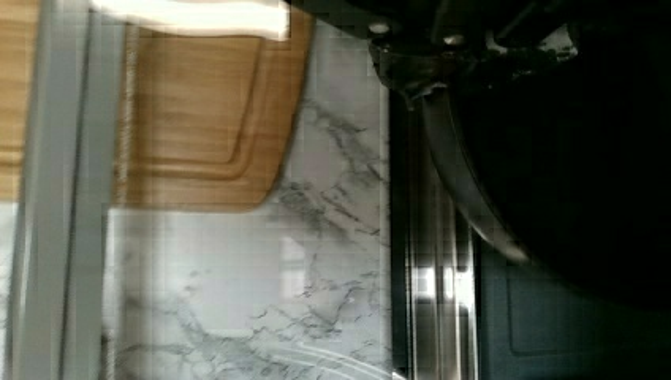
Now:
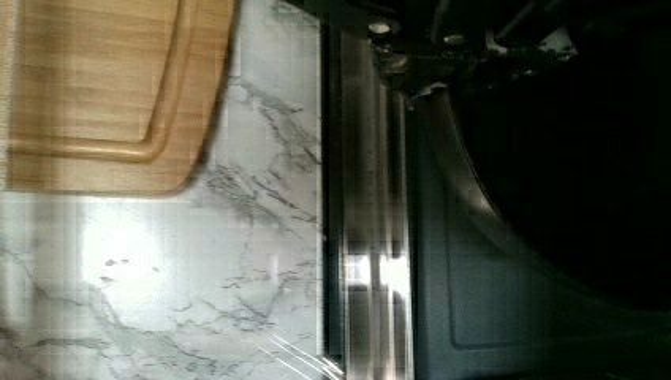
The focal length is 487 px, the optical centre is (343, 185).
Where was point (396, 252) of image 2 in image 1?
[461, 265]
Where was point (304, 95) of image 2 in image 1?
[368, 115]
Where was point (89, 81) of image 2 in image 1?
[180, 105]
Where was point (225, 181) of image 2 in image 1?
[297, 196]
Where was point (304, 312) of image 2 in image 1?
[368, 320]
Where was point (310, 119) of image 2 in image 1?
[374, 138]
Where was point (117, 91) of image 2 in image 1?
[206, 114]
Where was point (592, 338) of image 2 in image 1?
[635, 346]
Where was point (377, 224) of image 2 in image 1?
[441, 236]
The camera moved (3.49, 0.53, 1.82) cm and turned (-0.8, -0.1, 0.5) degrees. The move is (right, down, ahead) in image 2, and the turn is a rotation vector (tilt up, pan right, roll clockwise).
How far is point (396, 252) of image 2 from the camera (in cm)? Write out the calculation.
Match in image 1: (461, 265)
Lens distortion: small
With the camera's turn undone = (461, 265) rotated by (0.8, 0.1, -0.5) degrees = (462, 257)
Parallax in x = 462 - 396 = 66 px
Pixels from centre = 462 - 343 = 119 px
Depth = (focal length * move right - pixels from centre * move ahead) / parallax = (487 * 3.49 - 119 * 1.82) / 66 = (1699.63 - 216.58) / 66 = 1483.05 / 66 = 22.5 cm
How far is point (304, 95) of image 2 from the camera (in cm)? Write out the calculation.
Match in image 1: (368, 115)
Lens distortion: small
With the camera's turn undone = (368, 115) rotated by (0.8, 0.1, -0.5) degrees = (368, 108)
Parallax in x = 368 - 304 = 64 px
Pixels from centre = 368 - 343 = 25 px
Depth = (focal length * move right - pixels from centre * move ahead) / parallax = (487 * 3.49 - 25 * 1.82) / 64 = (1699.63 - 45.5) / 64 = 1654.13 / 64 = 25.8 cm
